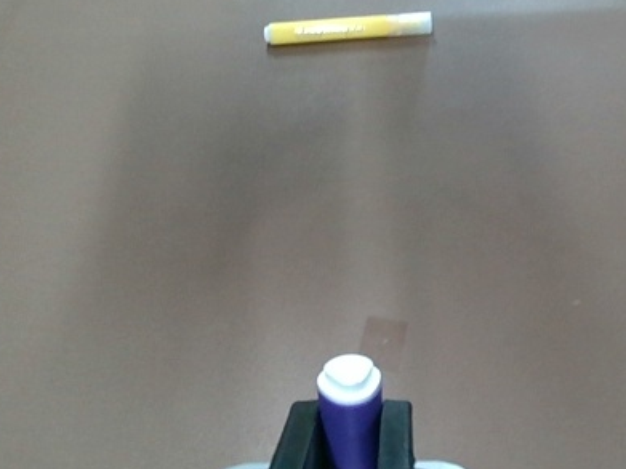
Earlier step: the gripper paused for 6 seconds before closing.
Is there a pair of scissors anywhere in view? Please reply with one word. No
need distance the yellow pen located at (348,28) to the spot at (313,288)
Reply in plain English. A string stretched from the yellow pen located at (348,28) to the spot at (313,288) would measure 220 mm.
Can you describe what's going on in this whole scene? A black gripper at the bottom of the view holds a purple marker-like object with a white end. A yellow marker with whitish ends lies on a plain brownish surface near the top. Soft shadows fall across the surface, and a small darker rectangular patch is visible near the gripper.
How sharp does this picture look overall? Slightly soft and grainy
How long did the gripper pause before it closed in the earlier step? 6 seconds
